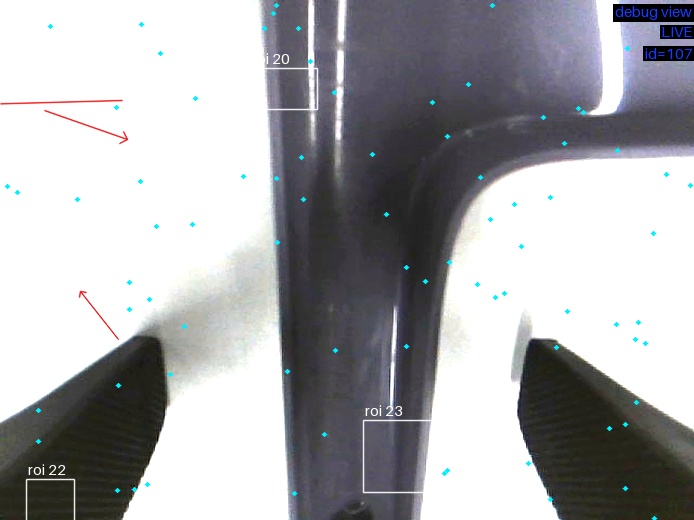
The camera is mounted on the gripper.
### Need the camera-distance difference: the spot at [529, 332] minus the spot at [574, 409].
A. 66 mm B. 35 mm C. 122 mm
B.

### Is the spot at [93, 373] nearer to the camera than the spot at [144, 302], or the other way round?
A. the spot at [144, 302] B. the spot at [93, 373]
B.

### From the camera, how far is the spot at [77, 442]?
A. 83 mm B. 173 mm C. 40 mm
A.

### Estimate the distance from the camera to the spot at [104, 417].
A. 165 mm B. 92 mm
B.

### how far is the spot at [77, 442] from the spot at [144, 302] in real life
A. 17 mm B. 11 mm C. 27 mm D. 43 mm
D.

